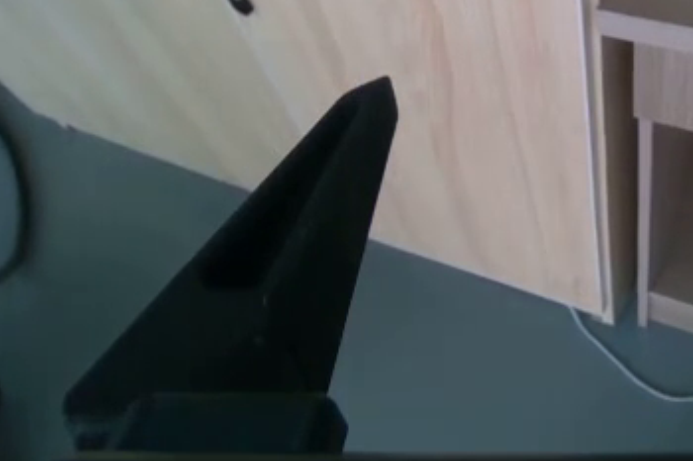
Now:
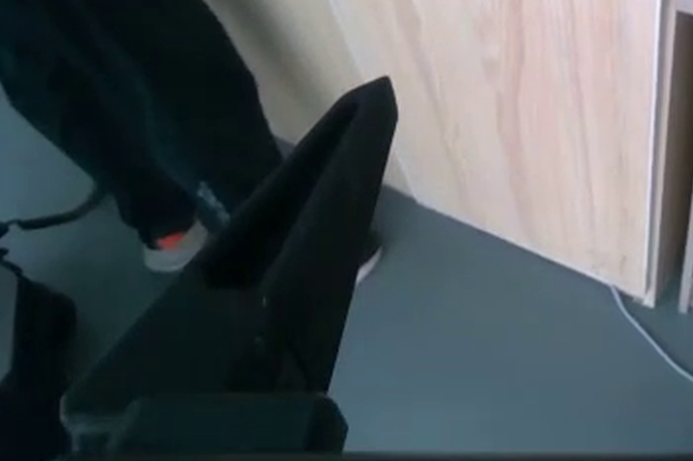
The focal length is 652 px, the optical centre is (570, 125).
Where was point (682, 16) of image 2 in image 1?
[606, 40]
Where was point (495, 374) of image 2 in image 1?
[456, 408]
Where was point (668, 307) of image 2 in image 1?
[627, 323]
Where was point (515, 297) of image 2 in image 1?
[471, 326]
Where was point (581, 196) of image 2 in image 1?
[526, 222]
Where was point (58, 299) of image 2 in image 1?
out of view
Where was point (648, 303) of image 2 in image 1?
[607, 321]
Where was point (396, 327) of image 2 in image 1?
[350, 368]
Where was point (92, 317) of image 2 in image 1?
[17, 389]
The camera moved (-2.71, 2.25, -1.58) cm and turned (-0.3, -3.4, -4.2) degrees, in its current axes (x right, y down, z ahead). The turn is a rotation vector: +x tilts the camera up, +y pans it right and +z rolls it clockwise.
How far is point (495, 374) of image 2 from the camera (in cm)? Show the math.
Same point in image 1: (456, 408)
Lens distortion: small
With the camera's turn undone = (456, 408) rotated by (0.3, 3.4, 4.2) degrees = (476, 394)
Disparity in y = 394 - 374 = 20 px
Pixels from centre = 394 - 125 = 269 px
Depth = (focal length · move down - pixels from centre · move ahead) / disparity = (652 · 2.25 - 269 · (-1.58)) / 20 = (1467 - (-425.02)) / 20 = 1892.02 / 20 = 94.6 cm
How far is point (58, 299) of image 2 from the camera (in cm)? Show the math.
Same point in image 1: out of view, so can't triangulate
Depth ≈ 101.0 cm
